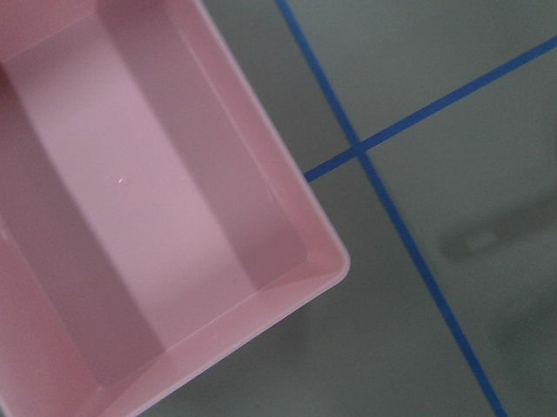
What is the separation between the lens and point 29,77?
36.5cm

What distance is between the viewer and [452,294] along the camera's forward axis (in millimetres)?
389

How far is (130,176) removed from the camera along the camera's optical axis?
36.8cm

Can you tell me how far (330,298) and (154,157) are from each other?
0.684 ft

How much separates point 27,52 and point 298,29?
251 millimetres

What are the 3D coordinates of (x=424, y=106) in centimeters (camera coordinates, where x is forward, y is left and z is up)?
(39.9, -14.3, 10.3)

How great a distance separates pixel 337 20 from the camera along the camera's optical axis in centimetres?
39.6

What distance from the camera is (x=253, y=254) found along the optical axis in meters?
0.374

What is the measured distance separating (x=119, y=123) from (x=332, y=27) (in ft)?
0.730

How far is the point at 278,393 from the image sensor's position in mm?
367

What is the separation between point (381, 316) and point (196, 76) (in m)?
0.286

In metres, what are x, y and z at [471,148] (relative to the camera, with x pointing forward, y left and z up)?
(0.401, -0.191, 0.062)

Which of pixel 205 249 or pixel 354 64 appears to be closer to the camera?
pixel 205 249

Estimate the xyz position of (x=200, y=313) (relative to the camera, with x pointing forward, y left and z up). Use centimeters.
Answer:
(36.6, 7.1, -9.3)

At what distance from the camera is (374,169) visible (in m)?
0.390

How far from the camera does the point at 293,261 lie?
1.236ft

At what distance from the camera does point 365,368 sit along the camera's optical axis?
1.239ft

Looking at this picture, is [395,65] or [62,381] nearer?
[62,381]

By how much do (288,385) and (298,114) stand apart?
9.94 inches

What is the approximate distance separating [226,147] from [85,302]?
0.188 meters
